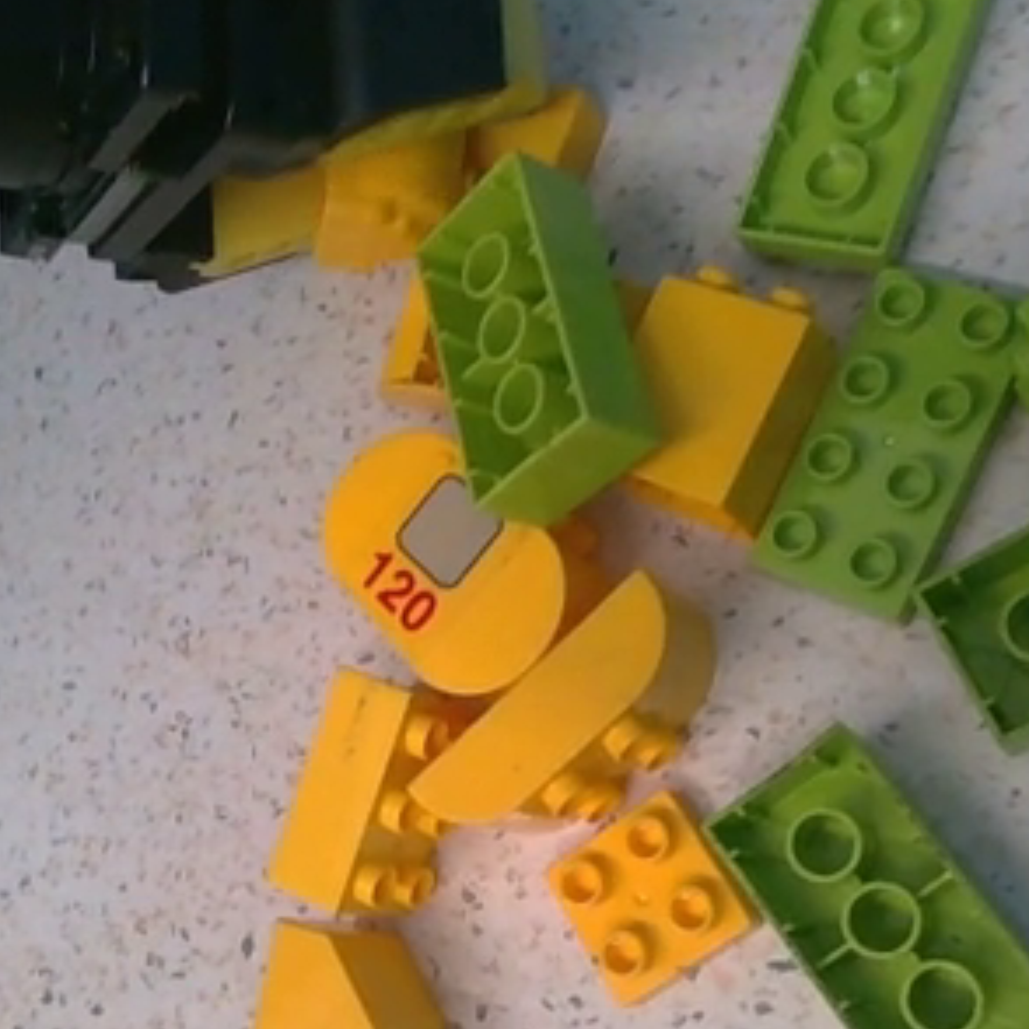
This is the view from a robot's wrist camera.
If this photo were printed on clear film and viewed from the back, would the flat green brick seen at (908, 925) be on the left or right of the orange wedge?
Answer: left
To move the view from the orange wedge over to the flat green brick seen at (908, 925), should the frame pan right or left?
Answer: right
